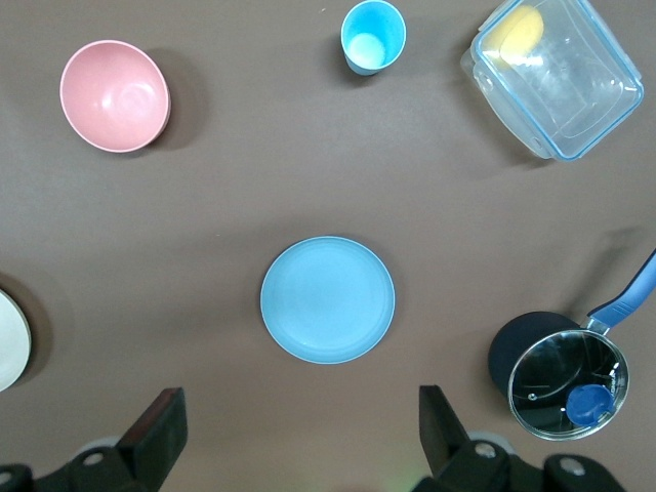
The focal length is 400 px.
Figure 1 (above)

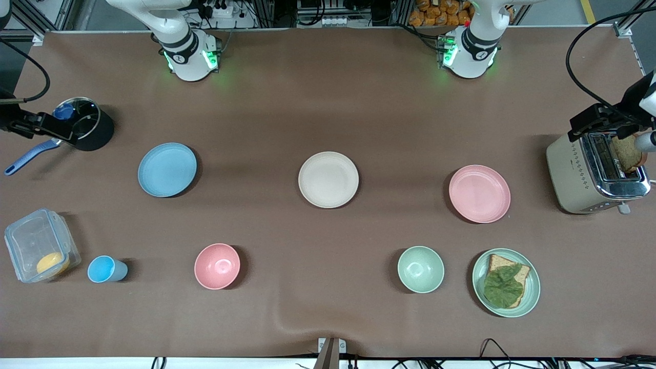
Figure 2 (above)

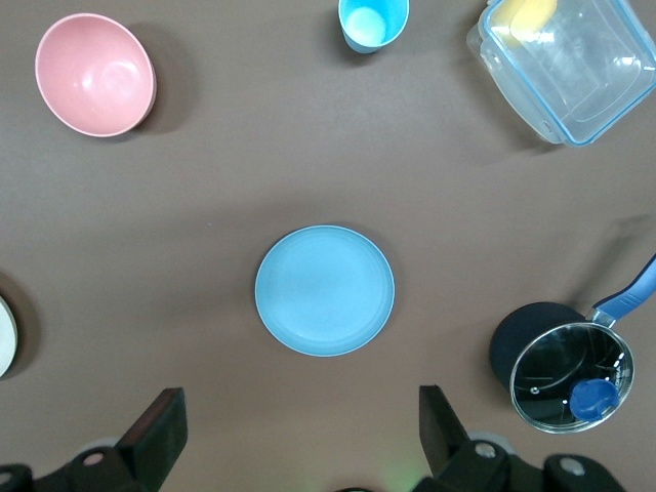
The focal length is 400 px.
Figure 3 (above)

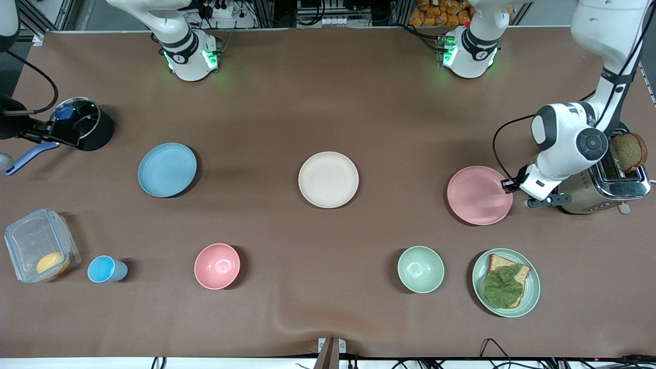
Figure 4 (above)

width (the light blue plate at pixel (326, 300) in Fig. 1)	20.3 cm
